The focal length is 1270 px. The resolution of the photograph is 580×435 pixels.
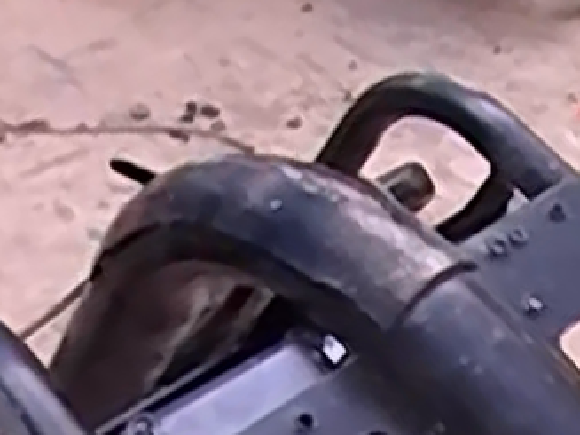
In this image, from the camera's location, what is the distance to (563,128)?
1.515 m

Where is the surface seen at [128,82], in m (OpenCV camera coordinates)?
(-0.209, -0.175, 1.654)

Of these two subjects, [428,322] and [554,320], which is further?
[554,320]

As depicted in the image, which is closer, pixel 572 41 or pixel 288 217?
pixel 288 217

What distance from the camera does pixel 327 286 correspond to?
352 mm

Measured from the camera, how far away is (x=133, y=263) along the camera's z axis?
1.445 ft

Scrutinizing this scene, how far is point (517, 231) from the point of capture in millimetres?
398

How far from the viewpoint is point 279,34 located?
1735mm

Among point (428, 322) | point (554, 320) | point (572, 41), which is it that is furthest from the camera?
point (572, 41)

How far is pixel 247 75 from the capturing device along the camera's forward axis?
170.1 centimetres

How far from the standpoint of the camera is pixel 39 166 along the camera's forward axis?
146.2 centimetres

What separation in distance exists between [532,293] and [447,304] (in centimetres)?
5.2

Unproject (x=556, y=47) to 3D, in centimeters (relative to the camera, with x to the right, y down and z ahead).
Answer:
(35.7, -22.8, 168.4)

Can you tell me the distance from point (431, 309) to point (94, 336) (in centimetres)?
17.8

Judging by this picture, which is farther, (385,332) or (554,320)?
(554,320)

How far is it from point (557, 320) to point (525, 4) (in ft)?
4.681

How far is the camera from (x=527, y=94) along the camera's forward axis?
61.60 inches

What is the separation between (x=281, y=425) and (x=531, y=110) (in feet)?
4.101

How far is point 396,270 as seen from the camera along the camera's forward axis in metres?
0.348

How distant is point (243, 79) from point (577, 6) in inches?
20.38

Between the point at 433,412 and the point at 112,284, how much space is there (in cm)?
15.7

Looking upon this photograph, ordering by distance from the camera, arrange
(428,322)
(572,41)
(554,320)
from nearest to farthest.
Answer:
(428,322) → (554,320) → (572,41)

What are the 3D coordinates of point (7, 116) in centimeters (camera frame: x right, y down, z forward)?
(-34.0, -12.2, 154.7)
